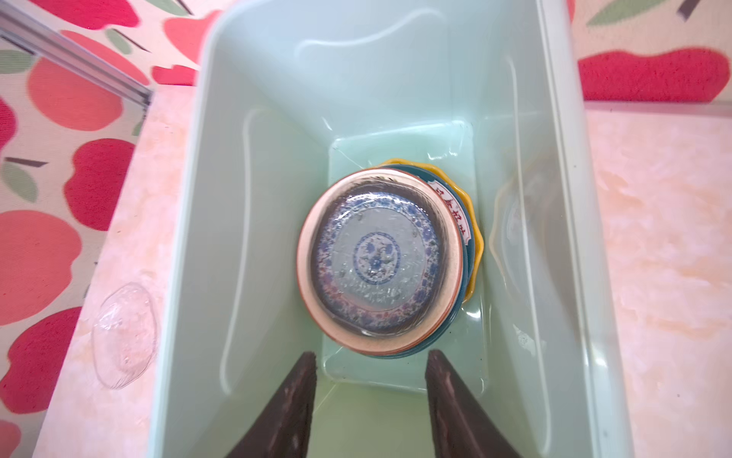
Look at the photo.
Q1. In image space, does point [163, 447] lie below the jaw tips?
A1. yes

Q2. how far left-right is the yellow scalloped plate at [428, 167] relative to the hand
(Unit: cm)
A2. 7.4 cm right

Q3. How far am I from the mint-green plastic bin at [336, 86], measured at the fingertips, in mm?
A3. 264 mm

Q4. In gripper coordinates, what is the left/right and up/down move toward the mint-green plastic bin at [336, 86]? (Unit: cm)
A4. 3.3 cm left / 8.2 cm up

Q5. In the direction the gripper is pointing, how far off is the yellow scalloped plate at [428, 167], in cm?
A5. 24.1 cm

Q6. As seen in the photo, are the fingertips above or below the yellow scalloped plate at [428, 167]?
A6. below

